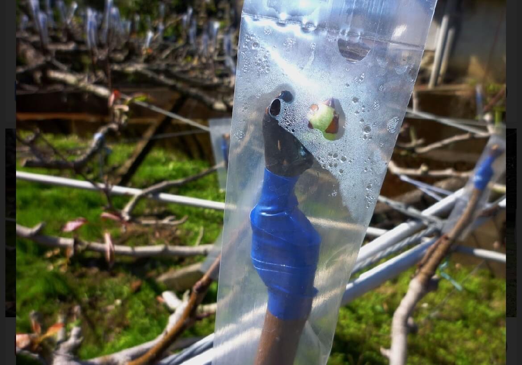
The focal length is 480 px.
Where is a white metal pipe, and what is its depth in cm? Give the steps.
Location: (162, 197)
Endpoints: (16, 174), (387, 231)
Span in the image = sqrt((387 - 16)**2 + (231 - 174)**2) = 375 px
Physical span ~ 68.8 cm
Distance = focal length * physical span / span in the image = 480 * 68.8 / 375 = 88.1 cm
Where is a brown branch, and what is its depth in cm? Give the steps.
Location: (118, 248)
Endpoints: (16, 234), (207, 253)
Span in the image = sqrt((207 - 16)**2 + (253 - 234)**2) = 192 px
Physical span ~ 33.6 cm
Distance = focal length * physical span / span in the image = 480 * 33.6 / 192 = 84.0 cm
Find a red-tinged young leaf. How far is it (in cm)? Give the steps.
Location: (109, 248)
Endpoints: (107, 231), (111, 266)
Span in the image = sqrt((111 - 107)**2 + (266 - 231)**2) = 35 px
Physical span ~ 5.3 cm
Distance = focal length * physical span / span in the image = 480 * 5.3 / 35 = 72.7 cm
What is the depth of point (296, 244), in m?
0.391
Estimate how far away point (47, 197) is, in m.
1.064
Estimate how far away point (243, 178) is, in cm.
40.0
